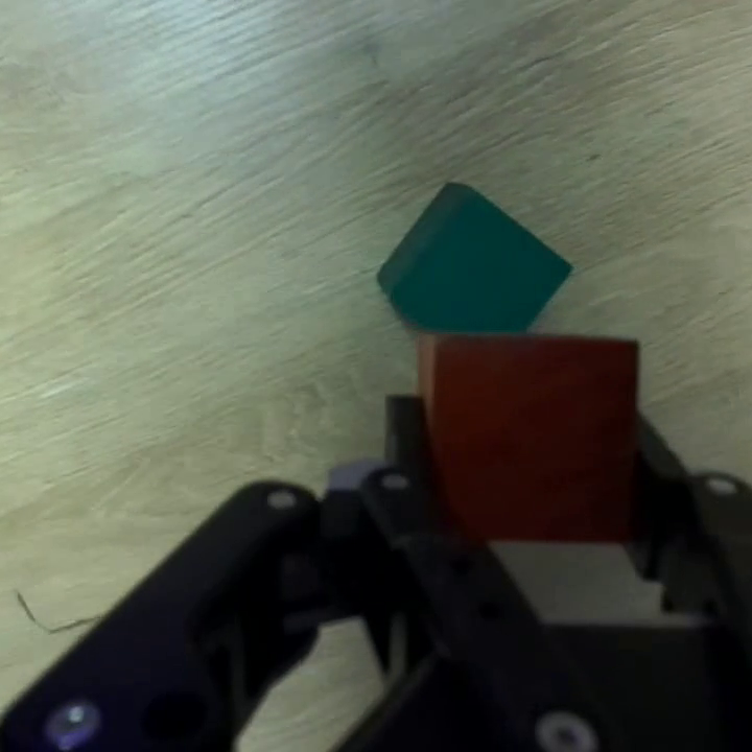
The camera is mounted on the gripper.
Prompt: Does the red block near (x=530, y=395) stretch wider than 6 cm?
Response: no

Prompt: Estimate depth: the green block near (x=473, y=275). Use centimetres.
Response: The z-distance from the camera to the green block near (x=473, y=275) is 27.0 cm.

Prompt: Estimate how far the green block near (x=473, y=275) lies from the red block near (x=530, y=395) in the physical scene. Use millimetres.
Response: A string stretched from the red block near (x=530, y=395) to the green block near (x=473, y=275) would measure 131 mm.

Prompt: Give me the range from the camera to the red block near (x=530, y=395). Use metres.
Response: The red block near (x=530, y=395) sits 0.146 m from the camera.

